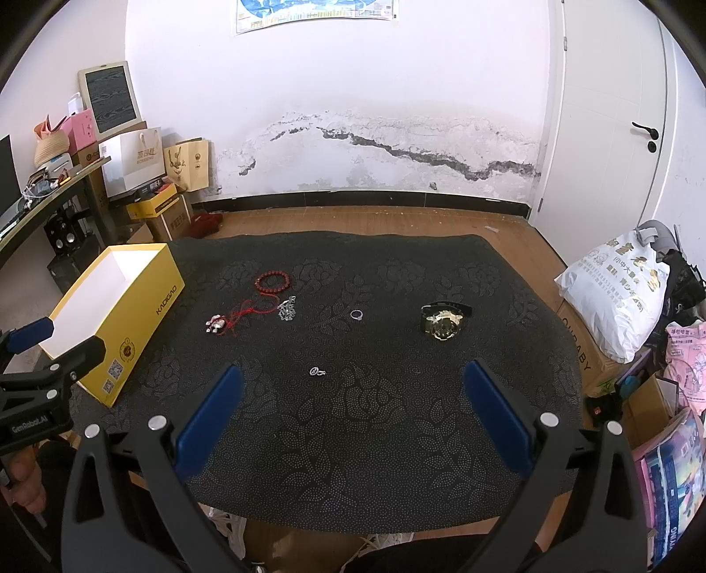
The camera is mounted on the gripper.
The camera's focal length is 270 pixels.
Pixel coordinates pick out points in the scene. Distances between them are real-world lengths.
line length the point at (457, 122) to the point at (496, 228)	71 centimetres.
the point at (418, 251) depth from viewpoint	56 centimetres.
sensor-to-point at (496, 228) distance	153 centimetres.
